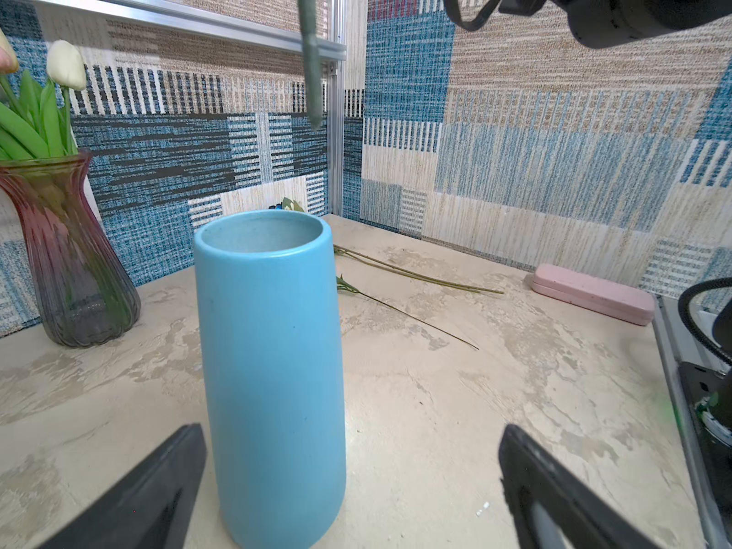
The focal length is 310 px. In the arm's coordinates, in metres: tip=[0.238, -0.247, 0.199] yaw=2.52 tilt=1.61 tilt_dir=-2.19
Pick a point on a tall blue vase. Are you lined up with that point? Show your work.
Tall blue vase: pixel (269, 356)
Where the gripper would land if it went straight down: below the picture
Gap right in the picture ≈ -0.038 m
Gap up in the picture ≈ 0.059 m
Picture right, in the arm's axes = (cos(yaw), sin(yaw)) = (cos(2.52), sin(2.52)) = (-0.813, 0.582)
Picture up, in the arm's axes = (-sin(yaw), cos(yaw)) = (-0.582, -0.813)
Move = gap right × picture right + gap up × picture up = -0.038 × (-0.813, 0.582) + 0.059 × (-0.582, -0.813) = (-0.003, -0.070) m
New position = tip + move = (0.238, -0.247) + (-0.003, -0.070) = (0.235, -0.317) m
Length of the move = √((-0.003)² + (-0.070)²) = 0.070 m
Lined up (within 0.02 m)? 0.070 ≥ 0.02, so no
